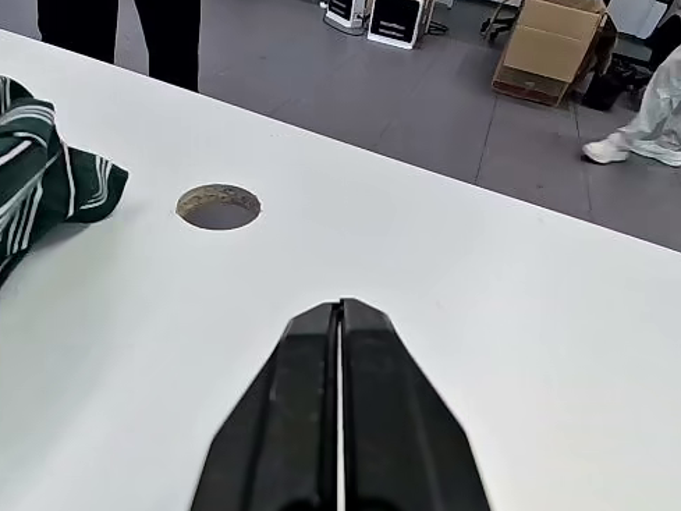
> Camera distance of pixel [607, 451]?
19.1 centimetres
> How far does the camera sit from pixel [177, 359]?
20.0 centimetres
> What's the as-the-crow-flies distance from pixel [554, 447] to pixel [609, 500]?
2.8 centimetres
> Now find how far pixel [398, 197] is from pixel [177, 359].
18.8 centimetres
